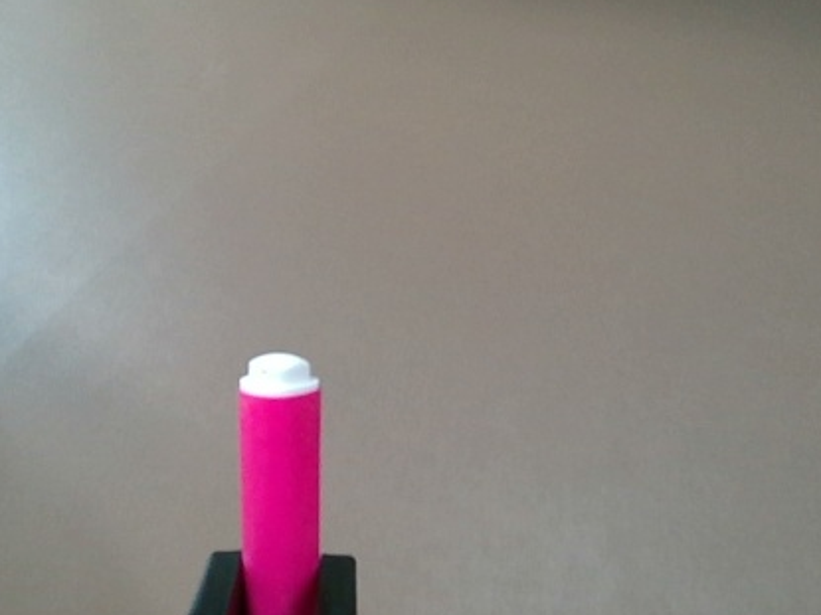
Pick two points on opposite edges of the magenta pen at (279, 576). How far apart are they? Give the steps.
Actual span ≈ 1.4 cm
Edges: (244, 576), (317, 576)
Span in pixels = 317 - 244 = 73 px
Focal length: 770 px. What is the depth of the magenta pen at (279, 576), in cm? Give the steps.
Depth = focal length × actual span / span in pixels = 770 × 1.4 / 73 = 14.8 cm
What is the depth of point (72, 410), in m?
0.439
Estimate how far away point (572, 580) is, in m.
0.299
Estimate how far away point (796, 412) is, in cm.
31.1
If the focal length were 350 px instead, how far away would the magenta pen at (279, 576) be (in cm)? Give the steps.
Depth = focal length × actual span / span in pixels = 350 × 1.4 / 73 = 6.7 cm
